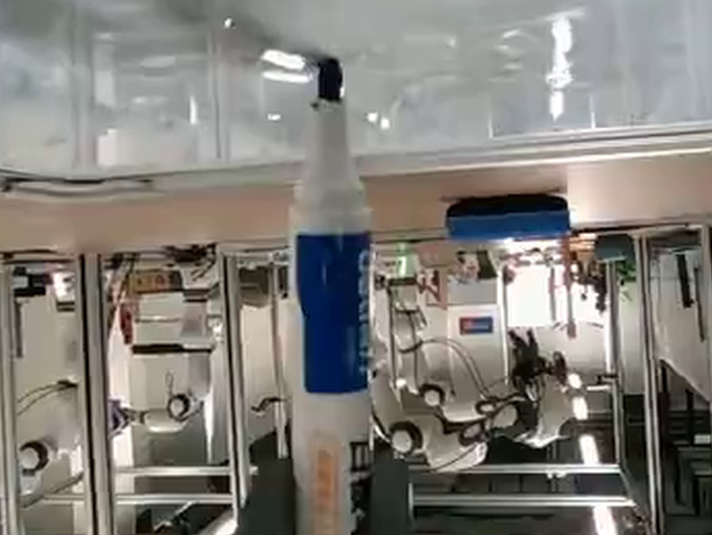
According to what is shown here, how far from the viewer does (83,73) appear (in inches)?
5.72

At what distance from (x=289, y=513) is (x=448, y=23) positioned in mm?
85

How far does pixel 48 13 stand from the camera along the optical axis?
110 millimetres

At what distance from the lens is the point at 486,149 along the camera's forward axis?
0.278 meters

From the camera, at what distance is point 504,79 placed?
0.171m

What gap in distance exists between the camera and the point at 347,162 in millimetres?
135

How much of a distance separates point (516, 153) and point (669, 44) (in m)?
0.138

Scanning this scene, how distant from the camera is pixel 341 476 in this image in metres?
0.140

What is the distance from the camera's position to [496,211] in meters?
0.693

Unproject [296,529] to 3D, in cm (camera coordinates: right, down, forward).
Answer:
(-1.0, 4.6, 14.2)

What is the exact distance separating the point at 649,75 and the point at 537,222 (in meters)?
0.519

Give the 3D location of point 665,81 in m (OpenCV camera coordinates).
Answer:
(0.072, -0.043, 0.182)

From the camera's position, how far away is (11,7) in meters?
0.106

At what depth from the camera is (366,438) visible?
142mm

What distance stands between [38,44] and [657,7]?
0.318ft

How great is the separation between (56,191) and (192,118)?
0.425ft

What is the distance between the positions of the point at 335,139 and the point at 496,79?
5.3cm

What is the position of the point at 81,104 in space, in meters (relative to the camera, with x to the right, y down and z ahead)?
(-0.059, -0.035, 0.172)
